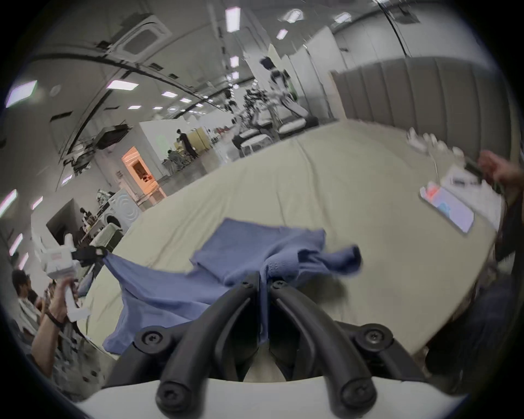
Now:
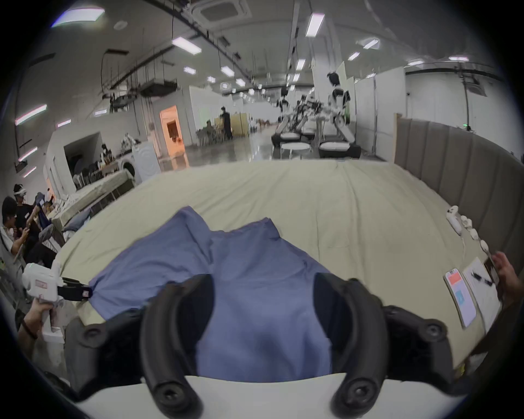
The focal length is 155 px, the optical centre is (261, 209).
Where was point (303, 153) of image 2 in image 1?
[264, 144]
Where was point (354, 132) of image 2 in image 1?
[306, 106]
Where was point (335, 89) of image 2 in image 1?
[271, 73]
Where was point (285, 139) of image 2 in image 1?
[246, 137]
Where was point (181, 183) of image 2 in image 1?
[161, 214]
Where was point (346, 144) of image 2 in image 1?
[301, 120]
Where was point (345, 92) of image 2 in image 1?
[282, 71]
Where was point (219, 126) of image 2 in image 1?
[180, 149]
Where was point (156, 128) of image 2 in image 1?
[123, 174]
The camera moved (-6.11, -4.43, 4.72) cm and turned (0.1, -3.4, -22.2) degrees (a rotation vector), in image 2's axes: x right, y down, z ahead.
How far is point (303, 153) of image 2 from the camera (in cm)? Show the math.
In image 1: (264, 144)
Lens distortion: small
Without the rotation = (264, 144) rotated by (-0.1, 3.4, 22.2) degrees = (297, 152)
Shift in x = 297 - 303 = -6 px, too small to triangulate
Estimated depth: about 142.5 cm
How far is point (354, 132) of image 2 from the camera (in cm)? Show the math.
In image 1: (306, 106)
Lens distortion: too large to triangulate
Estimated depth: about 336.1 cm
